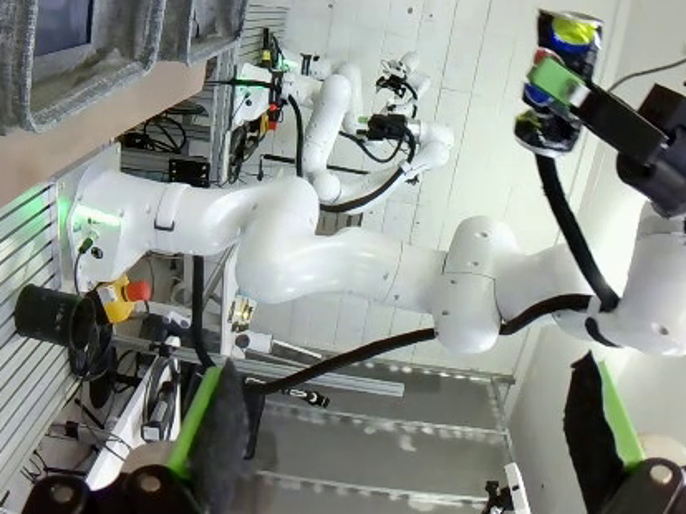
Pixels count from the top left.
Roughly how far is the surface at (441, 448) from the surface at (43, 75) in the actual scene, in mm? About 3650mm.
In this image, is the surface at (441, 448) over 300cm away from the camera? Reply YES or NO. YES.
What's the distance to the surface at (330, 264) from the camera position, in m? About 0.883m.
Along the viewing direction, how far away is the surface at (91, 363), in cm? About 105.0cm.
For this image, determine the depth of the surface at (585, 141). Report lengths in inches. About 137.7in.
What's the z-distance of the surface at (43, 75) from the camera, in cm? About 49.2cm.
